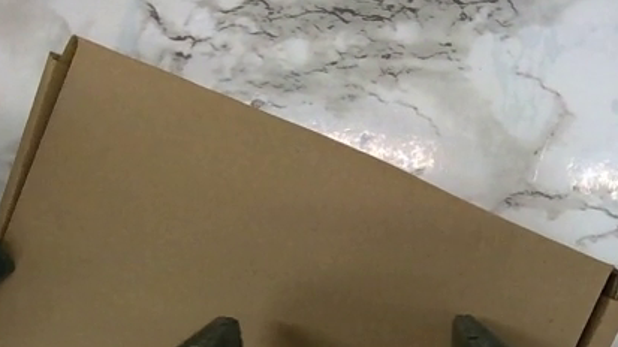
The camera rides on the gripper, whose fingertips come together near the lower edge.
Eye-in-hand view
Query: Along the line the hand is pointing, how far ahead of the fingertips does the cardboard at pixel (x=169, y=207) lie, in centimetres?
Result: 4.1
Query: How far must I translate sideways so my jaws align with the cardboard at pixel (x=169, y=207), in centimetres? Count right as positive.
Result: -5.2
